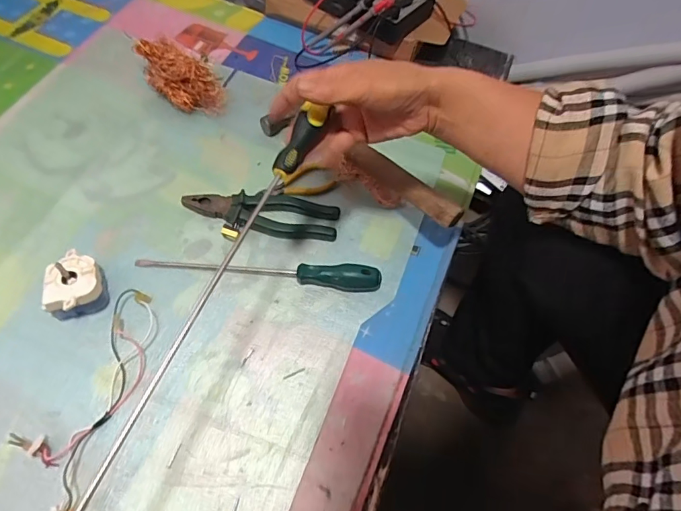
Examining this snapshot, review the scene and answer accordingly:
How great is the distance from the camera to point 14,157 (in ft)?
1.814

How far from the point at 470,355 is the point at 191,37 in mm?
653

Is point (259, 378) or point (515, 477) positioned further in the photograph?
point (515, 477)

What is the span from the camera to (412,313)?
0.534 m

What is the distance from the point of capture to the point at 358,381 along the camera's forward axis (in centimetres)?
49.3

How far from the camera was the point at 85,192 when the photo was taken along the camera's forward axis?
0.551m

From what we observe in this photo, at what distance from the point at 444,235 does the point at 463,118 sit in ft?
0.709

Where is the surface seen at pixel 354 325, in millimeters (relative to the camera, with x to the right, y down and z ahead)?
(14, 77, 514)

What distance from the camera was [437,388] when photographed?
79.4 centimetres

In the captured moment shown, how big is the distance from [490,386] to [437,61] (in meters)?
0.516

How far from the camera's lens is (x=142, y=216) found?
549mm

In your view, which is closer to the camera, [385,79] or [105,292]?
[385,79]

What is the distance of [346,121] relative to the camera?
400 mm

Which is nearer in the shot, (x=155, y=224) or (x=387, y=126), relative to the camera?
(x=387, y=126)

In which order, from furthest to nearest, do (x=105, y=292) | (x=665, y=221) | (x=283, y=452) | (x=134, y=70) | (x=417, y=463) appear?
(x=417, y=463)
(x=134, y=70)
(x=105, y=292)
(x=283, y=452)
(x=665, y=221)

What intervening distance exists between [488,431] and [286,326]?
44.0cm

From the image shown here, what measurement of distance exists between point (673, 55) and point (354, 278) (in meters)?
0.699

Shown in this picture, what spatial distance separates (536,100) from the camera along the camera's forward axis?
1.238ft

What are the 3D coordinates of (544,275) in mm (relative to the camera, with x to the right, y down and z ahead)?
(198, 18, 469)

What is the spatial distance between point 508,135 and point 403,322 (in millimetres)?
238

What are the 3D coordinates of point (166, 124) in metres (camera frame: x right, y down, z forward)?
(-0.245, -0.184, 0.601)

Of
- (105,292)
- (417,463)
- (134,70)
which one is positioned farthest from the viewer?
(417,463)

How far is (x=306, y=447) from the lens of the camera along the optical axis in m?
0.462
